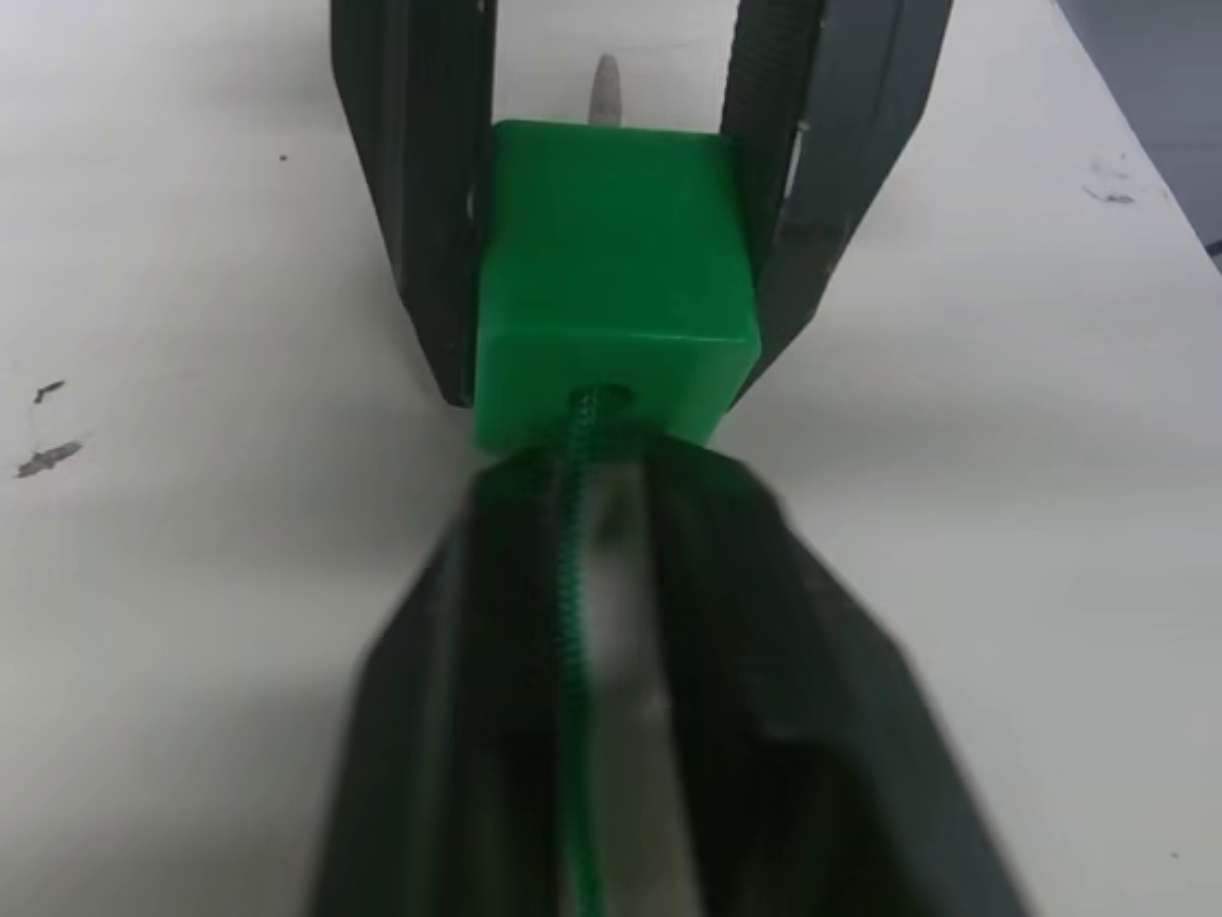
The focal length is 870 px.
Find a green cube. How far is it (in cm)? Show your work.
Position in the image: (616, 274)
Endpoints: (481, 285), (755, 300)
Apparent size = √((755 − 481)² + (300 − 285)²) = 274 px
Physical size ≈ 2.7 cm
Distance = focal length × physical size / apparent size = 870 × 2.7 / 274 = 8.6 cm
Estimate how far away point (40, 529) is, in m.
0.101
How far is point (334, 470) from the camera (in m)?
0.105
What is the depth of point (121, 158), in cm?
13.0
